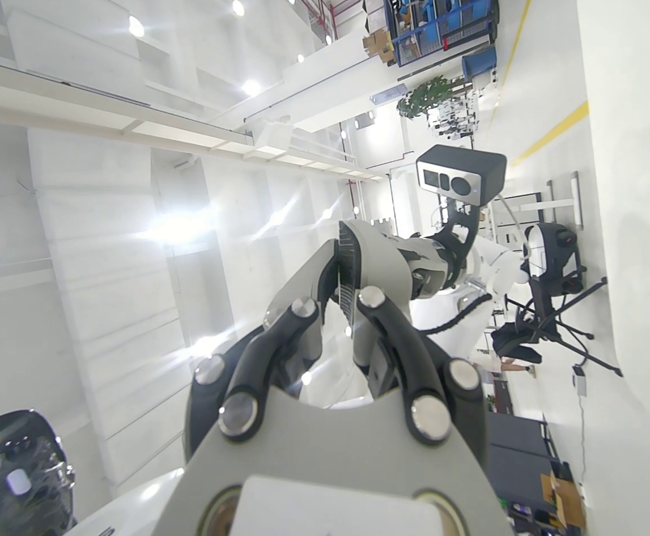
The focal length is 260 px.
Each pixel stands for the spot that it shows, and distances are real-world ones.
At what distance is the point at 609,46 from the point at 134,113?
4.93 metres

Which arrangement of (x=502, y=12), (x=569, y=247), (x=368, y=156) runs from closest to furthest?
(x=569, y=247), (x=502, y=12), (x=368, y=156)

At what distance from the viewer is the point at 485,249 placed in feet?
0.98

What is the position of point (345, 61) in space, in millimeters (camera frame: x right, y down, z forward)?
(431, -4362, 4755)

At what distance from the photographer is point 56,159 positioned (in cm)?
340.3

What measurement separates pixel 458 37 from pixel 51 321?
288.35 inches

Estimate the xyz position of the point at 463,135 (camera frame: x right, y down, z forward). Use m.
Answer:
(3.634, -3.497, 6.011)

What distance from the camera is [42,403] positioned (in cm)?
346.2

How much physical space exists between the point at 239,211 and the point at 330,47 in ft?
13.21

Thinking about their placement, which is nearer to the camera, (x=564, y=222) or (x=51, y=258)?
(x=564, y=222)

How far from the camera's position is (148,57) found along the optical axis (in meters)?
3.80

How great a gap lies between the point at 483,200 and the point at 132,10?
6.05 metres

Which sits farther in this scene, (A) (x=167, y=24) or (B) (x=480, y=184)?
(A) (x=167, y=24)

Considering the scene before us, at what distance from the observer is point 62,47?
9.816ft

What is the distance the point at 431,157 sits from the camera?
0.21 m

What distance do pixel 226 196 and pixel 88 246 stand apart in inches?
87.40

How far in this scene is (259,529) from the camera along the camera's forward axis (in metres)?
0.05

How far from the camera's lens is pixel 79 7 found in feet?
9.98

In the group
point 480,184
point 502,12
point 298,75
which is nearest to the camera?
point 480,184

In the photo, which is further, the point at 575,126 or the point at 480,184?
the point at 575,126

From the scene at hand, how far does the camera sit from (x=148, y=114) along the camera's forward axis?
11.930 ft

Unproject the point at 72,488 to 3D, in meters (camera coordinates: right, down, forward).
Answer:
(-0.399, 0.344, 0.466)

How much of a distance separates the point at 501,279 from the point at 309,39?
8.16 meters
